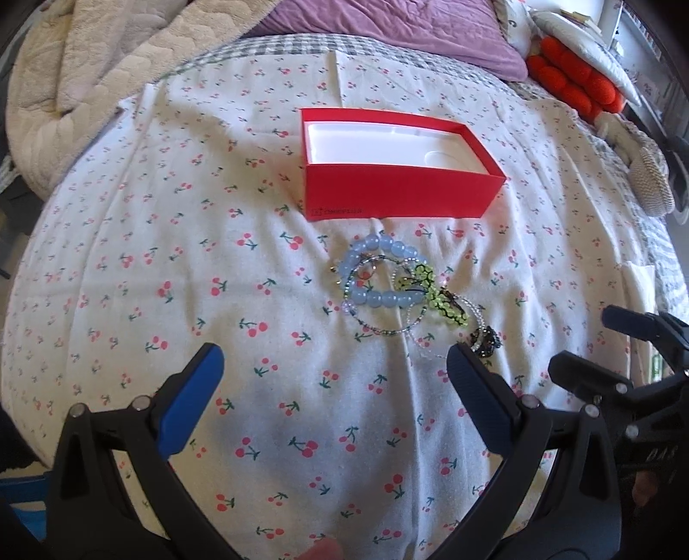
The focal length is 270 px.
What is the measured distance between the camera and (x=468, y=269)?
0.205 m

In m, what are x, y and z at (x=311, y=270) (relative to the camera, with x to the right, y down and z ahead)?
(-0.016, 0.000, 0.197)

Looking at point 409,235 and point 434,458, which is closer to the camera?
point 434,458

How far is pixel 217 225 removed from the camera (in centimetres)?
20.2

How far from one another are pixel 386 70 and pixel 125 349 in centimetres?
47.5

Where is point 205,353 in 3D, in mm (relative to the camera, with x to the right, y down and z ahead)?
(-51, 33, 94)

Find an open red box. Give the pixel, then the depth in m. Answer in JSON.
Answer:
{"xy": [388, 189], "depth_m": 0.194}

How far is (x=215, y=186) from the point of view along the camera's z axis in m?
0.221

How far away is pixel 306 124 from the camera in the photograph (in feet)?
0.714

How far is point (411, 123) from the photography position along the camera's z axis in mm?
233

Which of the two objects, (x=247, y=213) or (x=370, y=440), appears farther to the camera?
(x=247, y=213)

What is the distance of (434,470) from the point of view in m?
0.131

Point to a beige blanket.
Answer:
(86,78)

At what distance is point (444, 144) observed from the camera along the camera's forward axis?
0.234 meters

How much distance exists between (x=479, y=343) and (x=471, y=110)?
0.379 m

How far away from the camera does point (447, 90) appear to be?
338 millimetres

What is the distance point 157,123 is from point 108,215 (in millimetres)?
171

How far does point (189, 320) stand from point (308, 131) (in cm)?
18.6
